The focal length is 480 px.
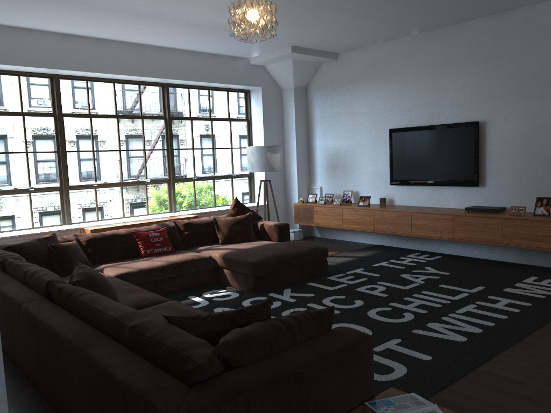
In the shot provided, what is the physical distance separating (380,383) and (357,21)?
4.41m

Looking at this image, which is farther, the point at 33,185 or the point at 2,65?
the point at 33,185

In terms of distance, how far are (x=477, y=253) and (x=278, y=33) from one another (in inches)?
151

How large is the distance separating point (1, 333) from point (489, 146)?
217 inches

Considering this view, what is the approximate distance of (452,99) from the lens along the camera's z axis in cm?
621

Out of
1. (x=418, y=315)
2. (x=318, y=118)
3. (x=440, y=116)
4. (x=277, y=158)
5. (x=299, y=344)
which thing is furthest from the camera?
(x=318, y=118)

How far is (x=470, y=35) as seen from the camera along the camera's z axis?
5.95 meters

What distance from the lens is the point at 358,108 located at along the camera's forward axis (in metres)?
7.36

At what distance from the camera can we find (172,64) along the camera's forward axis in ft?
22.2

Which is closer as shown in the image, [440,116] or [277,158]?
[440,116]

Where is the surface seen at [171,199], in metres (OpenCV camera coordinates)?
(-1.57, -0.10, 7.24)

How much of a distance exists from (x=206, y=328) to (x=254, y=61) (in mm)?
6013

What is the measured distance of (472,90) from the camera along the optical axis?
6.00m

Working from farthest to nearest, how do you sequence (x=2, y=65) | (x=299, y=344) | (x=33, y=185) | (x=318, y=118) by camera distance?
(x=318, y=118)
(x=33, y=185)
(x=2, y=65)
(x=299, y=344)

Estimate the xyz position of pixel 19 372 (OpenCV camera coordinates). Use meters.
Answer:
(-1.75, 1.14, 3.25)

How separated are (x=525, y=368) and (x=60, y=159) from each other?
18.3 feet

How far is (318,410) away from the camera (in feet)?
6.43

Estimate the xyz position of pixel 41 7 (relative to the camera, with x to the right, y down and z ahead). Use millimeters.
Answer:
(-2361, -2003, 4808)

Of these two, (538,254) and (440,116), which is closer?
(538,254)

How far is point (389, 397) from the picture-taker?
2175 millimetres

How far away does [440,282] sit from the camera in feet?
16.6

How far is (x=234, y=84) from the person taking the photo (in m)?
7.50

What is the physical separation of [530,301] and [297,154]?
458 cm
